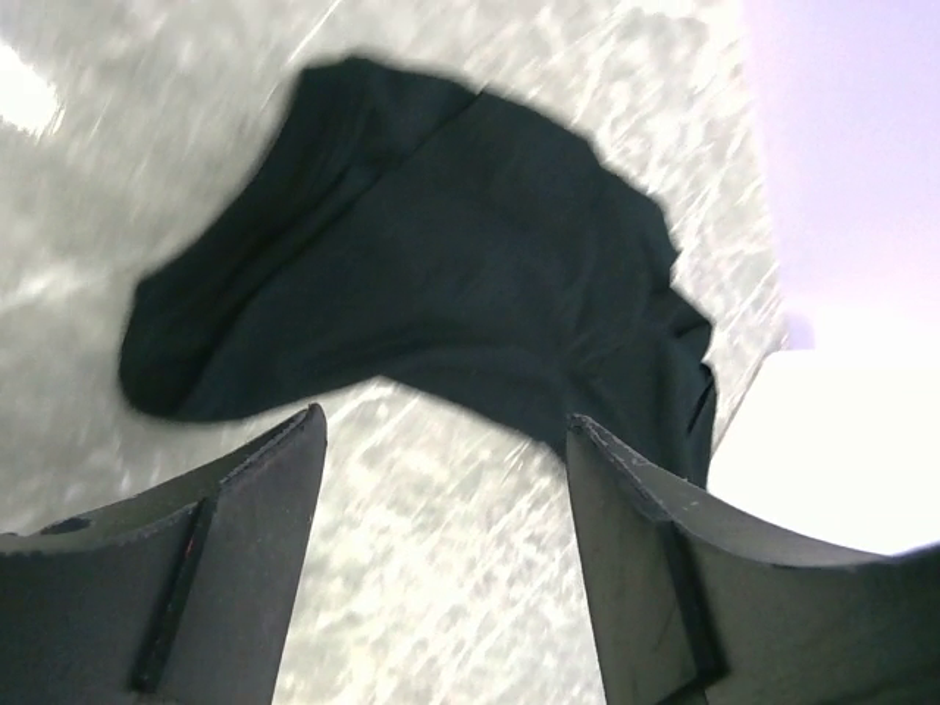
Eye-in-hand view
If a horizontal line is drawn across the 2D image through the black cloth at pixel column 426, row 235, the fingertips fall below it.
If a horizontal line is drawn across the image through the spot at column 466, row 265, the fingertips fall below it.
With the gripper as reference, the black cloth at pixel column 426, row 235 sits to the left.
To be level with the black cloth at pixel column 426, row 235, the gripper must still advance 0.16 m.
